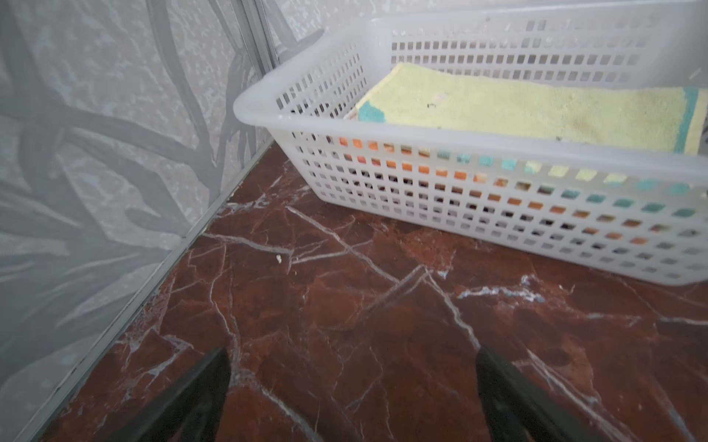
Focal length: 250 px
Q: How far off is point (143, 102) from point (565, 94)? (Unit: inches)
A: 16.7
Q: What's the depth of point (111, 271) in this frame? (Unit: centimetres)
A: 25.4
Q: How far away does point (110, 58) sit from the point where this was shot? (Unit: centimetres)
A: 24.0
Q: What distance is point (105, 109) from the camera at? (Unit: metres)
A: 0.239
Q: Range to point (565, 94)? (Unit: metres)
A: 0.227
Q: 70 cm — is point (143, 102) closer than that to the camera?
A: Yes
